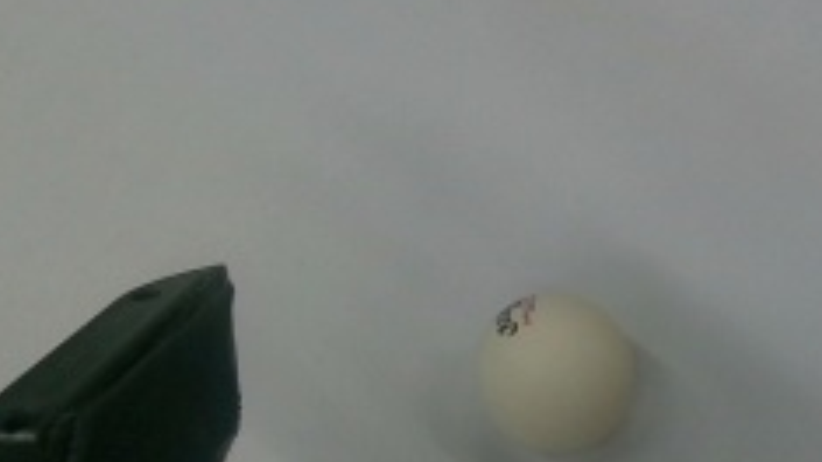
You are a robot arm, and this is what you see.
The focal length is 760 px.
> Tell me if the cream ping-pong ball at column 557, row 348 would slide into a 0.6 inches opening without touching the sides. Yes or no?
no
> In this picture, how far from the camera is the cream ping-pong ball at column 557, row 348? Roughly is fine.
around 0.18 meters
